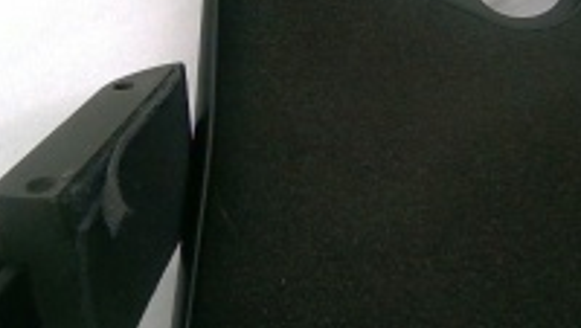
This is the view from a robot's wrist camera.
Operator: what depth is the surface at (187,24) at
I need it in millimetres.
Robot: 135
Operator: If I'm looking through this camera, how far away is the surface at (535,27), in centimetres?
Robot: 9.6
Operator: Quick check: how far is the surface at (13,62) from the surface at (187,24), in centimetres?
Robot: 3.5
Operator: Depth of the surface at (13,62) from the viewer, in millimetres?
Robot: 133
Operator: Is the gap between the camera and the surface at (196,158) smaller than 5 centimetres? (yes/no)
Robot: No
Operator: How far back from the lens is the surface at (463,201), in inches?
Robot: 3.4
